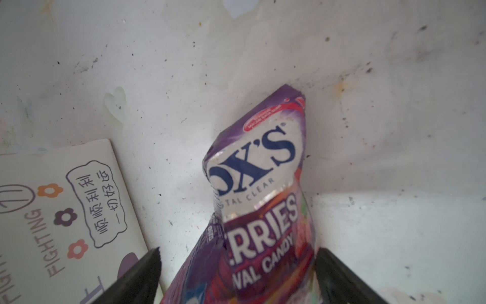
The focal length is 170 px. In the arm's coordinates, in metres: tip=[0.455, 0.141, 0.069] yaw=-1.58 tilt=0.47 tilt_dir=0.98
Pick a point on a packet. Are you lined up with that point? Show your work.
Packet: at (248, 262)
Where the gripper would land: (236, 258)
Gap right in the image ≈ 0.015 m
Gap up in the image ≈ 0.022 m, ignoring height (the point only appears below the landing spot because of the viewpoint)
Image right, in the arm's axes = (cos(yaw), sin(yaw)) = (cos(-1.58), sin(-1.58)) = (-0.009, -1.000)
Image up, in the arm's axes = (-sin(yaw), cos(yaw)) = (1.000, -0.009)
Move = gap right × image right + gap up × image up = 0.015 × (-0.009, -1.000) + 0.022 × (1.000, -0.009) = (0.022, -0.015) m
Target = tip + move = (0.455, 0.141) + (0.022, -0.015) = (0.477, 0.126) m
Distance to move = √(0.022² + (-0.015)²) = 0.027 m
Lined up (within 0.02 m)? 0.027 ≥ 0.02, so no
